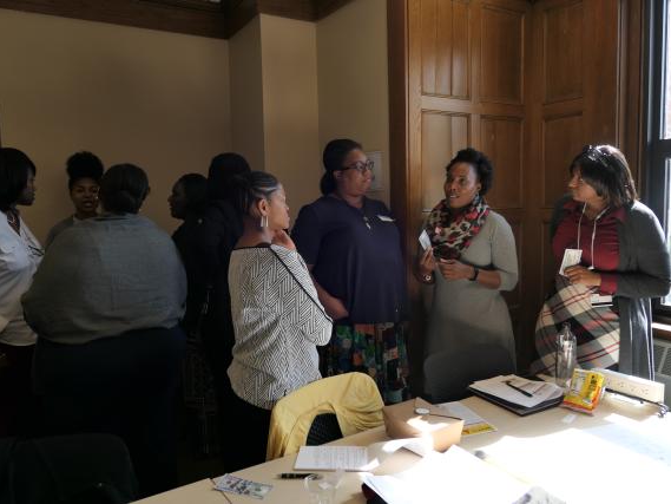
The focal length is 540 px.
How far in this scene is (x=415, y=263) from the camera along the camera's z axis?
2.72 m

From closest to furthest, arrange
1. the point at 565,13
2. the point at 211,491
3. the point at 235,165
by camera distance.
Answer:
the point at 211,491 < the point at 235,165 < the point at 565,13

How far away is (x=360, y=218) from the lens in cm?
246

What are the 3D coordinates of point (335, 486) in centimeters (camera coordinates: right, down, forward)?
(0, 55, 126)

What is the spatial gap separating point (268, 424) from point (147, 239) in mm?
769

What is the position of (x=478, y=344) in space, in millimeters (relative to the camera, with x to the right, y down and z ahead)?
(628, 405, 2367)

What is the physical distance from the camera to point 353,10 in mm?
3015

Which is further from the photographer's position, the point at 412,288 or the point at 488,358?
the point at 412,288

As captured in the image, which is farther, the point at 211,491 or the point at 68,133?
the point at 68,133

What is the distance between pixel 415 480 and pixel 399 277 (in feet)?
4.21

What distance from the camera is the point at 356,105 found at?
3.07 metres

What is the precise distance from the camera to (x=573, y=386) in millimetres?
1809

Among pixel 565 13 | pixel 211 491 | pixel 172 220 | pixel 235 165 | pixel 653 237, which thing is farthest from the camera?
pixel 172 220

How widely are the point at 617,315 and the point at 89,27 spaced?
3.37 meters

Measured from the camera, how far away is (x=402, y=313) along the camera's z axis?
2548 mm

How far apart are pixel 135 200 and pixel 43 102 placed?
184cm

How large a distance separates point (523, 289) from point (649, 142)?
3.39 ft

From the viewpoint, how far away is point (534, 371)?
2.41m

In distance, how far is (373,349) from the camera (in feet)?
8.07

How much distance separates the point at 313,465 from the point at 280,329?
1.37ft

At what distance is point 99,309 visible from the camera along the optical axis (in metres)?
1.78

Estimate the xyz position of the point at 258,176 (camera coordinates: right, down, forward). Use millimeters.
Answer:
(-254, -251, 1789)
